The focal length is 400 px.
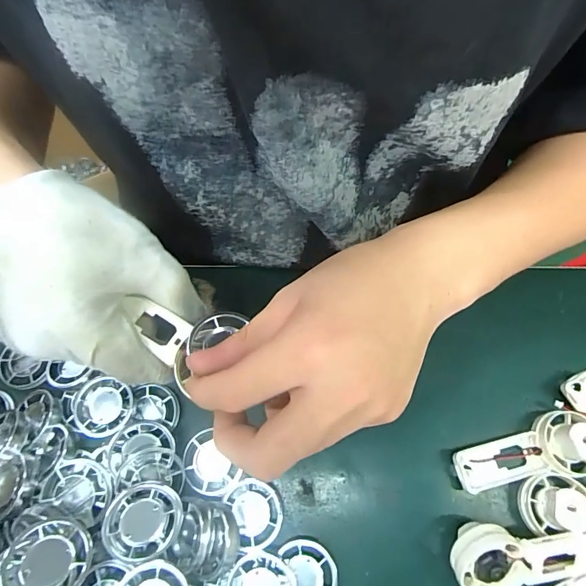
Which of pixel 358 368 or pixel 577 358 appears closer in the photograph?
pixel 358 368

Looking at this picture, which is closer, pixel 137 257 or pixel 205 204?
pixel 137 257

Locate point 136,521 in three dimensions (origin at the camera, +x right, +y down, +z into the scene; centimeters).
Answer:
(-8.6, 12.6, 22.0)

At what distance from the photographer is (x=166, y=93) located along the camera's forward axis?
0.193 m

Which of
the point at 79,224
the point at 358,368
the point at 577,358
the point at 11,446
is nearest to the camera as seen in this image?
the point at 358,368

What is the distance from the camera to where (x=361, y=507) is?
0.839 feet

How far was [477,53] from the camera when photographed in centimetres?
17.4

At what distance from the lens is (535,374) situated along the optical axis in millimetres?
285

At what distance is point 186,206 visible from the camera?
26.5 cm

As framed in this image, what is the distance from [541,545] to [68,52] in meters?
0.343

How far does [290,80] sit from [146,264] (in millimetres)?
113

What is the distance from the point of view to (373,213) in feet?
0.905

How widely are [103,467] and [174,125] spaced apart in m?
0.204

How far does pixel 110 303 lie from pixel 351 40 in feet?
0.512

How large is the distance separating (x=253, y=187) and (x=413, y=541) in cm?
24.4

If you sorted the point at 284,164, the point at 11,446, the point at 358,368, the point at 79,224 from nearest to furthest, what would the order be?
the point at 358,368, the point at 79,224, the point at 284,164, the point at 11,446

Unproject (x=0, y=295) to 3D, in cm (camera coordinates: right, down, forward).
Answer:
(-13.3, 0.1, 18.1)

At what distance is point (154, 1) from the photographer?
0.157 metres

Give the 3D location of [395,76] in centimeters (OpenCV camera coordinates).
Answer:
(4.6, -9.7, 17.9)

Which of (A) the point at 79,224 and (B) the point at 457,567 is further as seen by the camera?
(B) the point at 457,567

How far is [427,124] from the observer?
20.1 cm

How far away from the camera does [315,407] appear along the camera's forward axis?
15.9 centimetres

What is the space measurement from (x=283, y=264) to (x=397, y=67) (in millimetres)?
159
